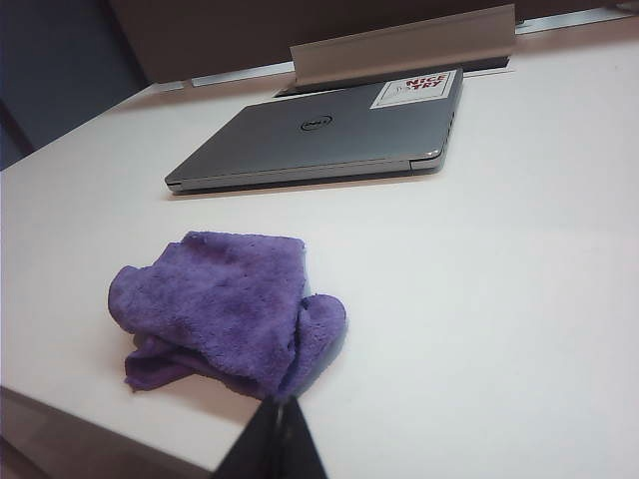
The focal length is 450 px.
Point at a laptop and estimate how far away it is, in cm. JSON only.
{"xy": [319, 135], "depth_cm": 52.3}
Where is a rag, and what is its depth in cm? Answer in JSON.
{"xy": [225, 310], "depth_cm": 28.3}
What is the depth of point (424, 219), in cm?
36.7
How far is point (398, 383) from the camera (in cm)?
24.9
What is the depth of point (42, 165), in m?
0.797
